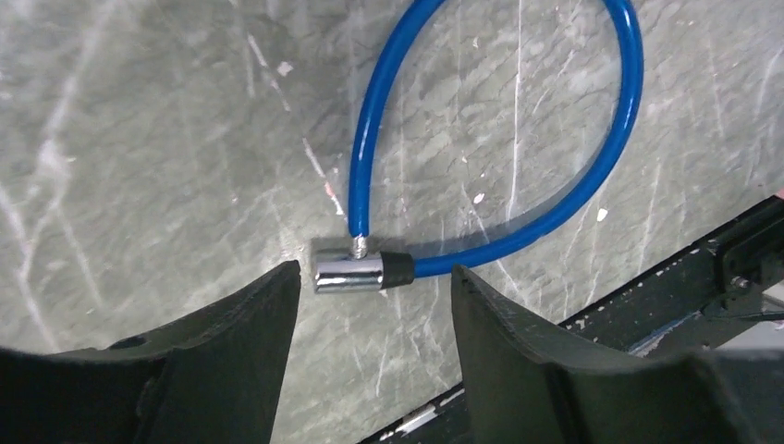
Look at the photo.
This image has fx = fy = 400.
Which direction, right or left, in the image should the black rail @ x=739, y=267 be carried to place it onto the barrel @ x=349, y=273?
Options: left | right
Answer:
left
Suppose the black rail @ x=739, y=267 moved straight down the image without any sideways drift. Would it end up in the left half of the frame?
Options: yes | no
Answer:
no
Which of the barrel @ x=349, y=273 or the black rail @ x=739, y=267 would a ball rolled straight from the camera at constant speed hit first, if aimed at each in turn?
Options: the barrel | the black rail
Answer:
the barrel
